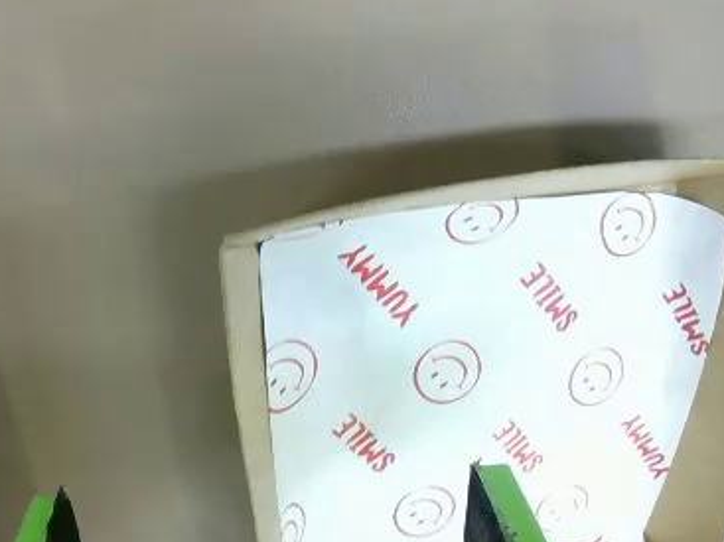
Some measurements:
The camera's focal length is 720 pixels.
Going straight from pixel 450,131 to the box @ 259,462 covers 0.089 m.
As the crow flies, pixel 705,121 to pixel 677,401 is 0.083 m.
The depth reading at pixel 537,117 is 0.169 m.
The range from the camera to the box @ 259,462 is 0.161 m.
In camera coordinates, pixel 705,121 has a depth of 0.179 m.
